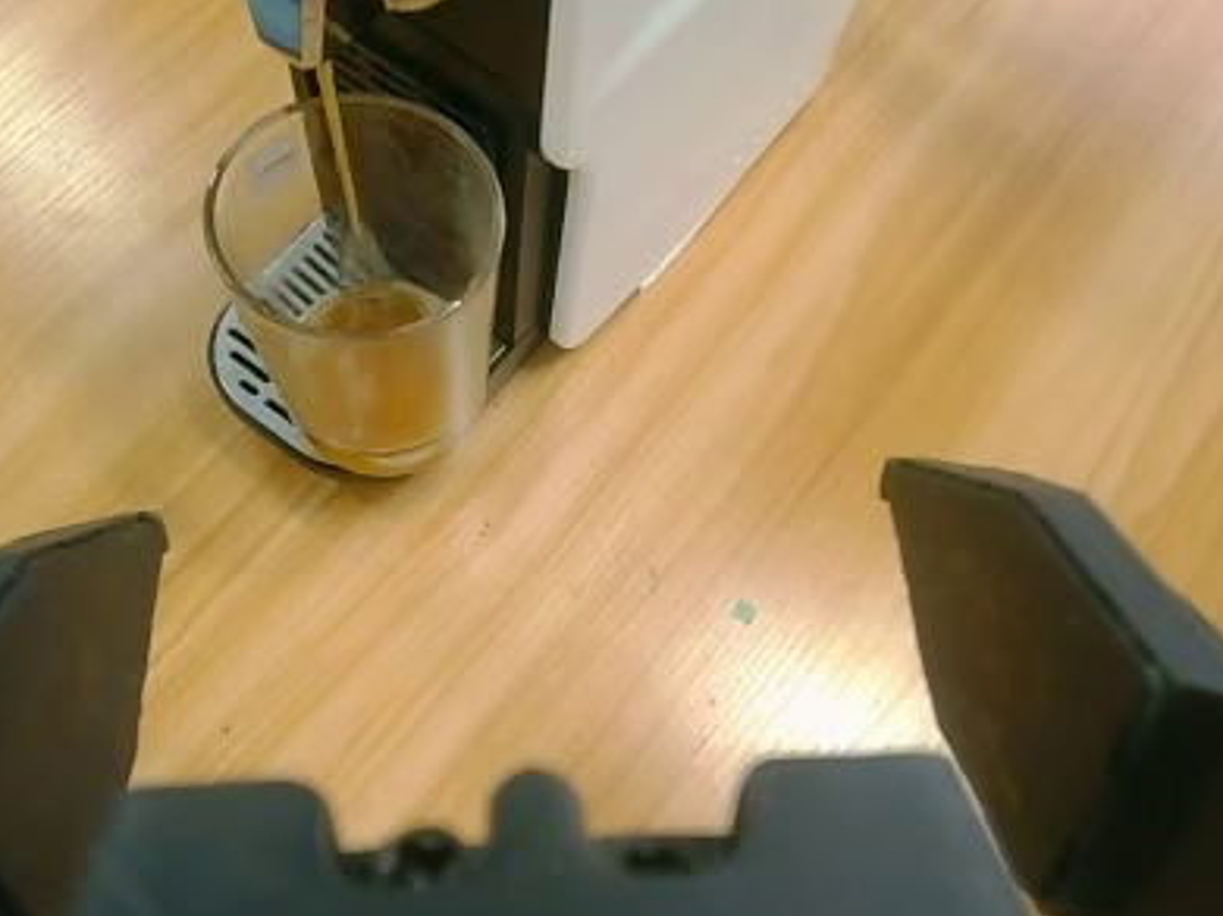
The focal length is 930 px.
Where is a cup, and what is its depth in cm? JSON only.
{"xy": [374, 349], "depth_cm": 23.5}
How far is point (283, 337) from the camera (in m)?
0.23
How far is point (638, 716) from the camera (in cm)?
30.1
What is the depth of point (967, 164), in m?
0.38
